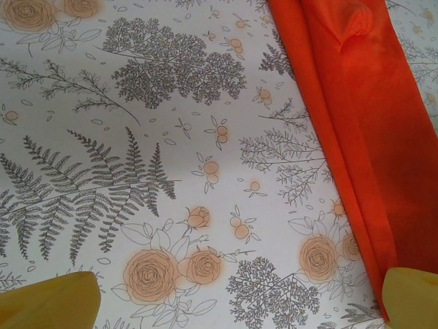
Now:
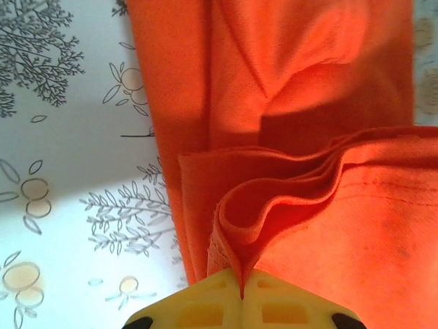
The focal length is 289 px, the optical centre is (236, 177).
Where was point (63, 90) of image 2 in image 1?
[238, 94]
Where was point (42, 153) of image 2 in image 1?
[227, 116]
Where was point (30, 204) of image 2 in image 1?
[219, 136]
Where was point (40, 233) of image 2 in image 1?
[221, 150]
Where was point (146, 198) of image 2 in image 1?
[266, 145]
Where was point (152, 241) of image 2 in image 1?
[267, 166]
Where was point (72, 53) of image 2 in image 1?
[243, 81]
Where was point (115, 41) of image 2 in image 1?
[259, 78]
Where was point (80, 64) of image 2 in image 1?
[245, 85]
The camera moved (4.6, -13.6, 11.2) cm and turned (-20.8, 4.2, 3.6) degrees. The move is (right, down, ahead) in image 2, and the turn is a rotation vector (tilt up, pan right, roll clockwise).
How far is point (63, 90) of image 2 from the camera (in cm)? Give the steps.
Match in image 1: (238, 94)
Lens distortion: small
Corrected for the turn = (238, 94) rotated by (20.8, -4.2, -3.6) degrees = (205, -39)
Disparity in x = 205 - 63 = 142 px
Pixels from centre = 205 - 236 = -31 px
Depth = (focal length * move right - pixels from centre * move ahead) / disparity = (289 * 4.6 - (-31) * 11.2) / 142 = (1329.4 - (-347.2)) / 142 = 1676.6 / 142 = 11.8 cm
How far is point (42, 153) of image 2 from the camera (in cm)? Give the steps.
Match in image 1: (227, 116)
Lens distortion: small
Corrected for the turn = (227, 116) rotated by (20.8, -4.2, -3.6) degrees = (194, -8)
Disparity in y = -8 - 153 = -161 px
Pixels from centre = -8 - 177 = -185 px
Depth = (focal length * move down - pixels from centre * move ahead) / disparity = (289 * (-13.6) - (-185) * 11.2) / (-161) = (-3930.4 - (-2072)) / (-161) = -1858.4 / (-161) = 11.5 cm
